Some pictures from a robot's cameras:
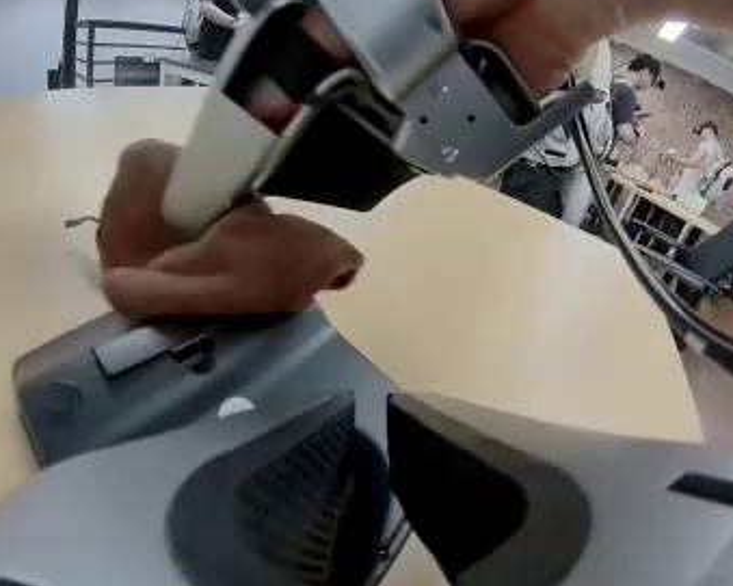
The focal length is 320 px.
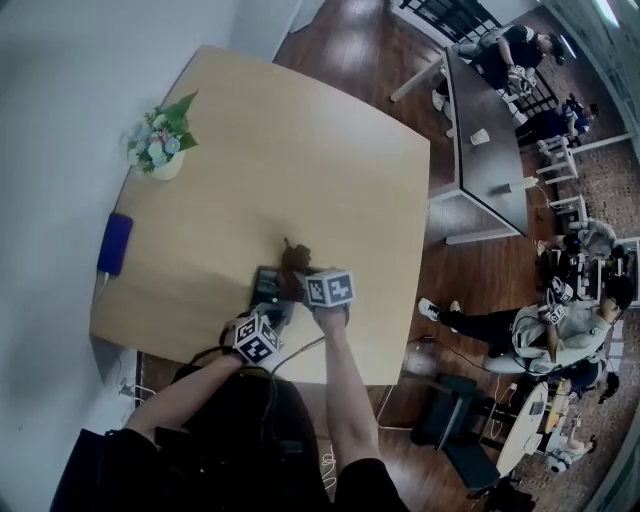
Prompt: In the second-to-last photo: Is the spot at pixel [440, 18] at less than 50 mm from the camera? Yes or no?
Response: No.

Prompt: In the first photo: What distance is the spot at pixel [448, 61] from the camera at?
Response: About 84 mm.

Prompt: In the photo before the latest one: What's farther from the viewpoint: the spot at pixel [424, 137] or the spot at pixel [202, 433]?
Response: The spot at pixel [424, 137].

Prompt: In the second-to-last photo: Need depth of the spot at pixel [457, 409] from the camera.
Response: About 94 mm.

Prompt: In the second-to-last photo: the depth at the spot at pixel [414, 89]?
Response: About 90 mm.

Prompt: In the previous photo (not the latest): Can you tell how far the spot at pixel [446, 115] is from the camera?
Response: About 99 mm.

